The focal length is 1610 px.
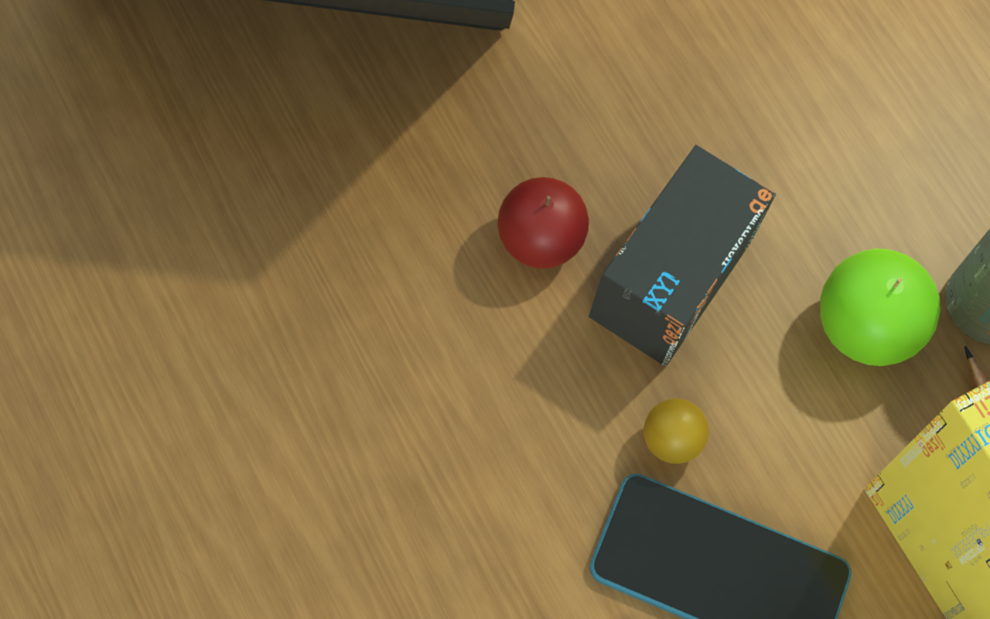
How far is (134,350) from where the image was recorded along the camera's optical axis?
1.083m

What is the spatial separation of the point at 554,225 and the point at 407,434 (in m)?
0.171

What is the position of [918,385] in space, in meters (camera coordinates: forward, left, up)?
(1.111, -0.292, -0.052)

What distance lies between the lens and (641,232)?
105.8cm

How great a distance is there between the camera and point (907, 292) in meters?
1.057

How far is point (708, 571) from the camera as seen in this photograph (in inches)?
41.04

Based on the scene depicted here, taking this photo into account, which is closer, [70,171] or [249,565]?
[249,565]

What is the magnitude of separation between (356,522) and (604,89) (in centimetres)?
37.1

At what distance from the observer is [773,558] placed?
1049 millimetres

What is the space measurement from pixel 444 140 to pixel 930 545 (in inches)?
17.16

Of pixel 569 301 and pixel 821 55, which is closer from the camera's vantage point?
pixel 569 301

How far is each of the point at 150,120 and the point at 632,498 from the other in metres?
0.434

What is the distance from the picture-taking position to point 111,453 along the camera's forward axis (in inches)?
41.52

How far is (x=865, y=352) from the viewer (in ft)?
3.510

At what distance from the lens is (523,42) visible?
119.4 centimetres

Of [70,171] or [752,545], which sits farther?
[70,171]

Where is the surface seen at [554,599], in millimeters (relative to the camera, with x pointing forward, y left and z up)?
(1037, -39, -186)

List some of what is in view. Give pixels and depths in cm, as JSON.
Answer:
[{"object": "ball", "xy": [676, 431], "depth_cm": 104.2}, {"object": "box", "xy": [680, 254], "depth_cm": 105.4}]
